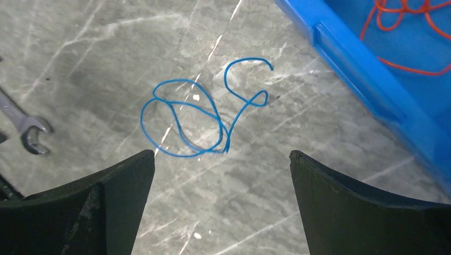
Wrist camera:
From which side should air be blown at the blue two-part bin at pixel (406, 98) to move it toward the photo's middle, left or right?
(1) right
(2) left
1
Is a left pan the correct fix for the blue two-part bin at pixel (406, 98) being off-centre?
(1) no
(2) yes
1
